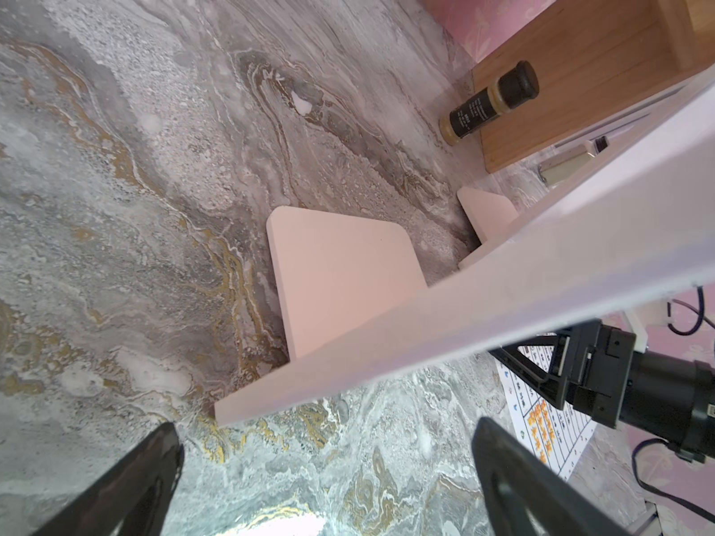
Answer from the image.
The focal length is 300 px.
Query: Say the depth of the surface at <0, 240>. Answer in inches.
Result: 4.6
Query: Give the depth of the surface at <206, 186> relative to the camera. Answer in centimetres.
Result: 18.4
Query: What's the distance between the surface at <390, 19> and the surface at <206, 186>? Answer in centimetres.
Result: 36.2
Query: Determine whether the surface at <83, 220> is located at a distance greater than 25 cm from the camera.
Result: no
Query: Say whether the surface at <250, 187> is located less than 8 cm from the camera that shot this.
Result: no
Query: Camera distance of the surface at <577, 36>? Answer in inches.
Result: 16.3
